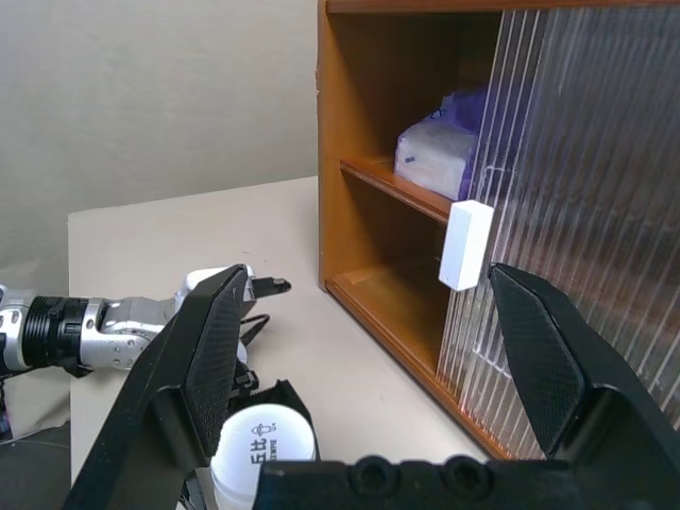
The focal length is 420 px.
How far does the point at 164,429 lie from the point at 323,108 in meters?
0.35

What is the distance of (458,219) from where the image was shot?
25.2 centimetres

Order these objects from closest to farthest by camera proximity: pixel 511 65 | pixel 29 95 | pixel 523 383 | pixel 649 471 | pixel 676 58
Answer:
pixel 649 471, pixel 523 383, pixel 676 58, pixel 511 65, pixel 29 95

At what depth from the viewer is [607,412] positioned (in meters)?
0.07

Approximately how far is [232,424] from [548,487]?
19.1cm

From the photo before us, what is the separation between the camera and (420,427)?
0.33 meters

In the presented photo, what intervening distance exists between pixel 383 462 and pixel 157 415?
0.119 ft

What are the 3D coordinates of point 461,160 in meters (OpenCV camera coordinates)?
(0.092, -0.066, 0.301)

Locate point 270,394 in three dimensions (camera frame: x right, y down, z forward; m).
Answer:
(-0.045, 0.102, 0.297)

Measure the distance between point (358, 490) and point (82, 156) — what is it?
1.08m

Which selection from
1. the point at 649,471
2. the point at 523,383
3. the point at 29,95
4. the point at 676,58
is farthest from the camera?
the point at 29,95

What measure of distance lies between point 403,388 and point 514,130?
0.762 feet

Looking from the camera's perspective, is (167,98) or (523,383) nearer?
(523,383)

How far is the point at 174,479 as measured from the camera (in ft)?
0.23

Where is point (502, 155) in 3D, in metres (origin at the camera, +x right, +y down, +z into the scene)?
(0.096, -0.055, 0.238)

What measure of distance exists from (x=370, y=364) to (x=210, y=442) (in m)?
0.32

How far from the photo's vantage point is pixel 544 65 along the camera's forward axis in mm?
208

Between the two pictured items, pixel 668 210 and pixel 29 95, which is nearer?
pixel 668 210

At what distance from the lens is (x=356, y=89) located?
385mm

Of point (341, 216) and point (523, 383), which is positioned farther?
point (341, 216)

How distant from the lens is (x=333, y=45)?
0.36 meters

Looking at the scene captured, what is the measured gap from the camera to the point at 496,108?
0.23 metres

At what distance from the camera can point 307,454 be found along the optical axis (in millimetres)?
207
